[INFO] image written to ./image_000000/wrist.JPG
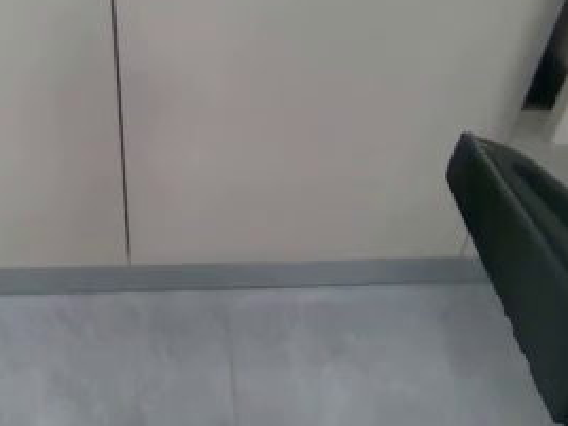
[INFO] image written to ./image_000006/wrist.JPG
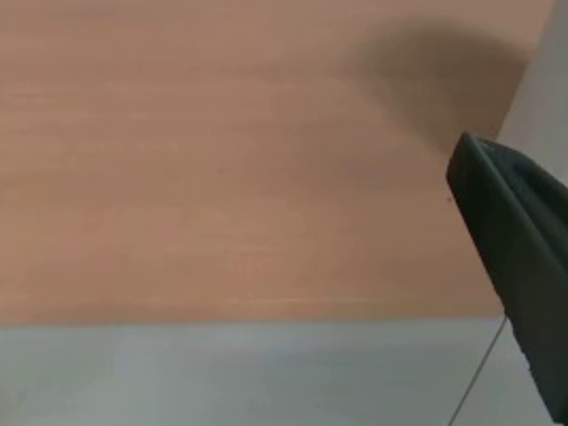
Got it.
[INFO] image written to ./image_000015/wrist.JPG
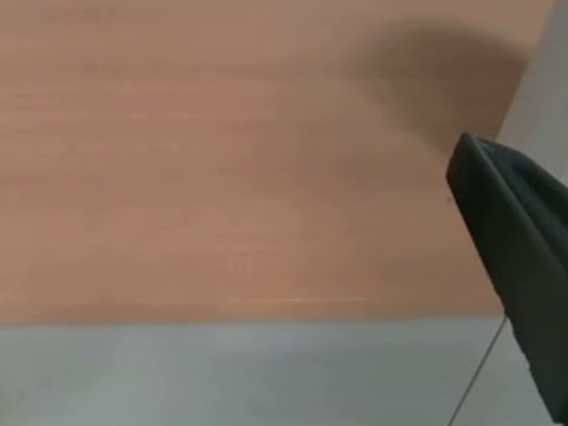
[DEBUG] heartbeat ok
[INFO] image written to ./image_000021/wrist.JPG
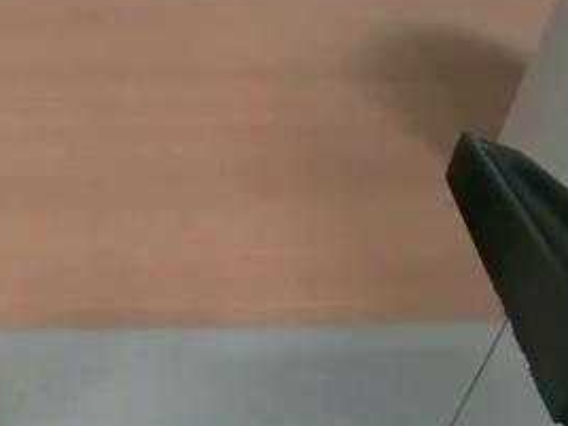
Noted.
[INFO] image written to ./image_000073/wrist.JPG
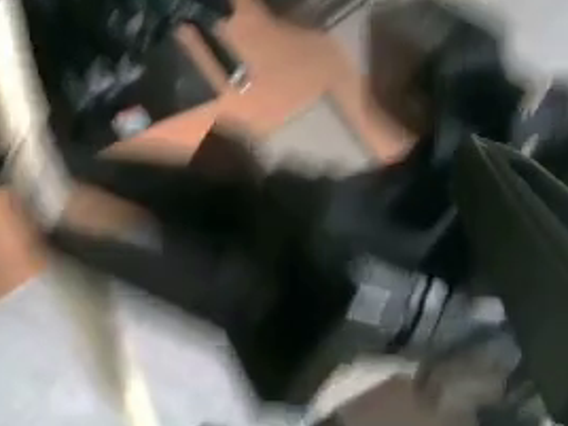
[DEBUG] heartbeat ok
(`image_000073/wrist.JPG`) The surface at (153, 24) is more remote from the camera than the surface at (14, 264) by 11.3 inches.
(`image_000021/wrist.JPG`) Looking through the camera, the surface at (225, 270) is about 16.8 inches away.
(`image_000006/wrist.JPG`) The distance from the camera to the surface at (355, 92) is 22.9 inches.
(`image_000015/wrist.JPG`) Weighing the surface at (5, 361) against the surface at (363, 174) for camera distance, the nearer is the surface at (5, 361).
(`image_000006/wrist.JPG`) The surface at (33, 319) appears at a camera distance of 14.8 inches.
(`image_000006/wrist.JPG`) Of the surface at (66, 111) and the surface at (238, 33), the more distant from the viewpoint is the surface at (238, 33).
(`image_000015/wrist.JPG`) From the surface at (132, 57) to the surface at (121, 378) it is 11.3 inches.
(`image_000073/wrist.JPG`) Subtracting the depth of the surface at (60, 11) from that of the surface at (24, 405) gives 26.5 inches.
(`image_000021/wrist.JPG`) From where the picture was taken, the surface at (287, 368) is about 18.0 inches away.
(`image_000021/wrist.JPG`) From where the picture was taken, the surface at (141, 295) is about 15.8 inches away.
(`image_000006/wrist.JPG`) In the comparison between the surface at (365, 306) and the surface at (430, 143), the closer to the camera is the surface at (365, 306).
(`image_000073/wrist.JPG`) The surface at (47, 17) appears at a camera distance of 35.2 inches.
